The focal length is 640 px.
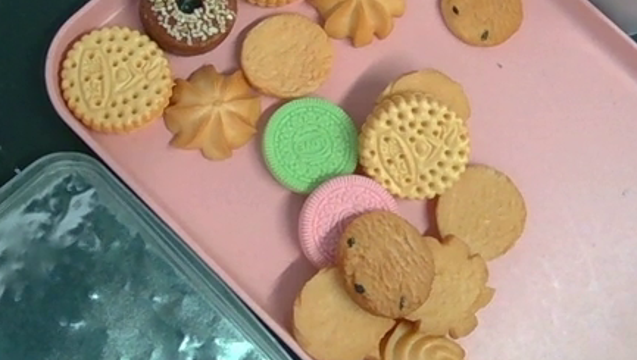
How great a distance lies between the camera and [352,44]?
305mm

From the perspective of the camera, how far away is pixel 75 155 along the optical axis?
264 millimetres

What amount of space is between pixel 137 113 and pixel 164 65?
0.083 ft

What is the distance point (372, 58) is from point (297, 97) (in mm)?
44

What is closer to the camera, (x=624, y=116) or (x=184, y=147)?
(x=184, y=147)

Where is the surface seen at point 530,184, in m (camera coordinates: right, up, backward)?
(0.097, -0.001, -0.312)

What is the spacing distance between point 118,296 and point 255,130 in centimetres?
9.2

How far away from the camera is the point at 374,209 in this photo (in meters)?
0.278

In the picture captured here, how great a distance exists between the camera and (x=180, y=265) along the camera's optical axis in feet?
0.892

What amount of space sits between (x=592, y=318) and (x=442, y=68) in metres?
0.131

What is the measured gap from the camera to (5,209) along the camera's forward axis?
0.260 metres

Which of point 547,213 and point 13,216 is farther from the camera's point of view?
point 547,213

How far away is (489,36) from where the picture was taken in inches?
12.39

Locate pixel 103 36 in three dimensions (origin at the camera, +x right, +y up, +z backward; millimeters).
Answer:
(-95, 63, -269)

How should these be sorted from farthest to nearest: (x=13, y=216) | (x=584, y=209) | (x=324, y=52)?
1. (x=584, y=209)
2. (x=324, y=52)
3. (x=13, y=216)

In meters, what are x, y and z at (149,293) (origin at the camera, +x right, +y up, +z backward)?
(-0.072, -0.048, -0.269)

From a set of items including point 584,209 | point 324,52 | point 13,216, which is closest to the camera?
point 13,216

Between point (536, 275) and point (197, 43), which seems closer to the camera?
point (197, 43)

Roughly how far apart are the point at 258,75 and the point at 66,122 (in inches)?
3.40

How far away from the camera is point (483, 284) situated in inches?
11.24

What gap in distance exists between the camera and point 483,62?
31.8 centimetres

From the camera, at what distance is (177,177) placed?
0.278 meters
